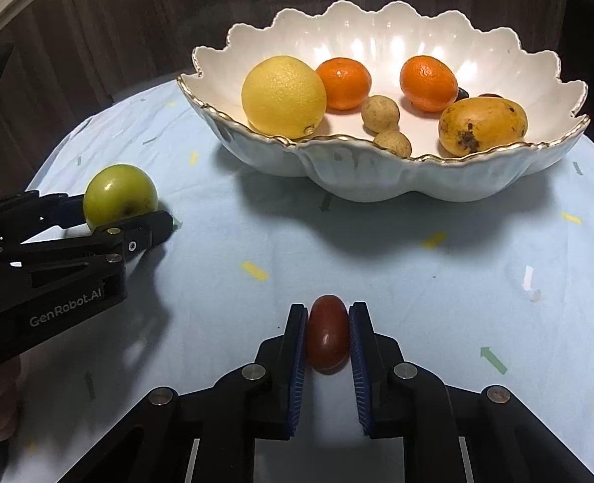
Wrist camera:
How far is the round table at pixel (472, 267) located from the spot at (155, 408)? Around 14.4 cm
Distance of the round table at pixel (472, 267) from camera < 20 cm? Yes
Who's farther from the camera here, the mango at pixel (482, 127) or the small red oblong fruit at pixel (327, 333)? The mango
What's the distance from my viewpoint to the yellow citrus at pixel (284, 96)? Around 16.8 cm
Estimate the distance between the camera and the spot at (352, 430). Around 10.1 cm
